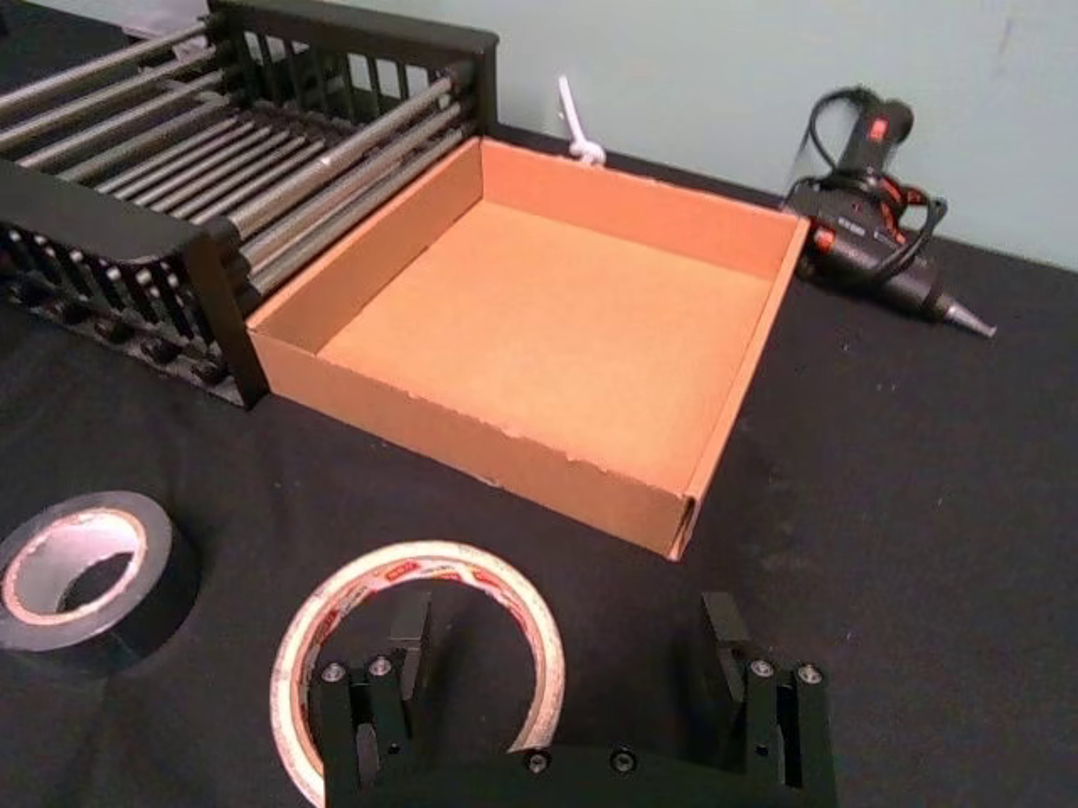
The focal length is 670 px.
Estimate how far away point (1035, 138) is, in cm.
36.1
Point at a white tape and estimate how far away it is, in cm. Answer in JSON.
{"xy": [394, 564], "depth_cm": 23.4}
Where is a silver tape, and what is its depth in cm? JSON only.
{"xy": [95, 638], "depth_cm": 20.1}
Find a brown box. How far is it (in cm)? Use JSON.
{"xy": [548, 324], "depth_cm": 33.7}
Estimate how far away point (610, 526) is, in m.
0.250
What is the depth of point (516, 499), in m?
0.264
